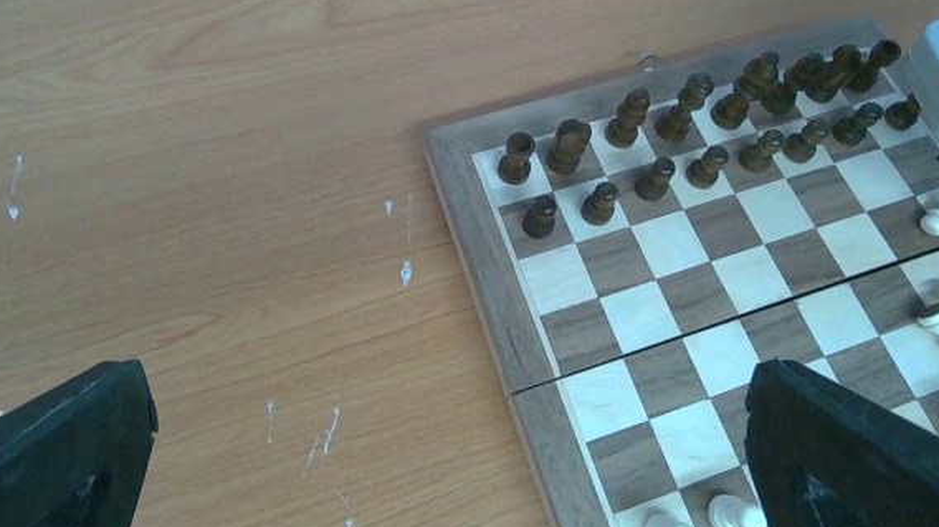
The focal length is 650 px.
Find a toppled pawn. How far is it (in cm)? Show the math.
Position in the image: (756, 157)
Opposite edges: (744, 169), (780, 133)
Size in the image = √((780 − 744)² + (169 − 133)²) = 51 px
True size ≈ 2.7 cm
Depth = focal length × true size / size in the image = 650 × 2.7 / 51 = 34.4 cm
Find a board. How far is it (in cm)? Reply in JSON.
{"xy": [587, 296], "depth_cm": 31.2}
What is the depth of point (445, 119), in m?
0.384
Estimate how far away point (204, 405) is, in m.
0.311
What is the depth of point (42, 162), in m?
0.366
